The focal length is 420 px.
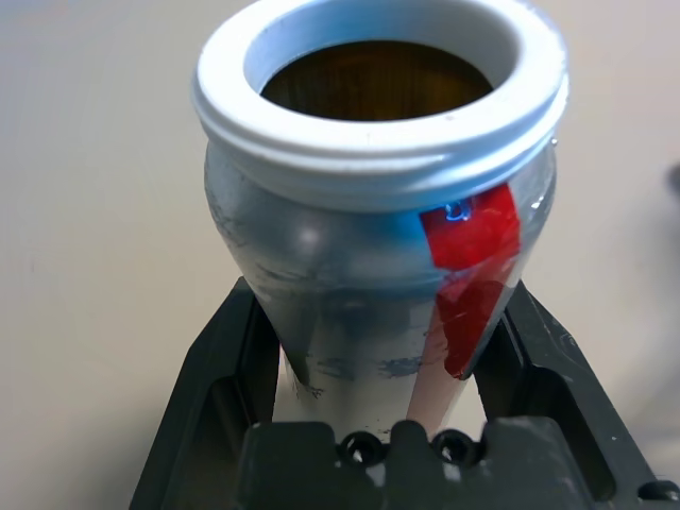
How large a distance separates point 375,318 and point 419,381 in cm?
2.9

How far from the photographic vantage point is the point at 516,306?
3.53 inches

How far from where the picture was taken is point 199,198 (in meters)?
0.236

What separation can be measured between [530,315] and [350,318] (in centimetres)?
4.4

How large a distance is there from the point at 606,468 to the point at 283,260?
0.185 feet

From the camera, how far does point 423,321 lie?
67mm

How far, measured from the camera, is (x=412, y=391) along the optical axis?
0.089 m

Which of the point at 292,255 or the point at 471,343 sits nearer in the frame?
the point at 292,255

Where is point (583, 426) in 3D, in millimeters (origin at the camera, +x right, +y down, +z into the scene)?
(39, 27, 67)

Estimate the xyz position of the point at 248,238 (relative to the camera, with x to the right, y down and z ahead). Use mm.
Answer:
(-13, -3, 62)

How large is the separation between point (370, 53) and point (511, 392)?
0.070m

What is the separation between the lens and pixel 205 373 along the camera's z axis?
0.077 m

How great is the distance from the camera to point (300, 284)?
6.1cm

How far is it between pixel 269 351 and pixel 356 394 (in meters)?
0.023

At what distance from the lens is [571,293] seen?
17.9cm

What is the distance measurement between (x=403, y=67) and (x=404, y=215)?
39 mm

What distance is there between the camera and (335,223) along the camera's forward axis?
0.178 ft

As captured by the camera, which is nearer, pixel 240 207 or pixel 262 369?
pixel 240 207

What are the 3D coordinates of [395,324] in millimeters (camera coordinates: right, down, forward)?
(9, 11, 66)

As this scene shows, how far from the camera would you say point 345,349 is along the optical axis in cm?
7.3
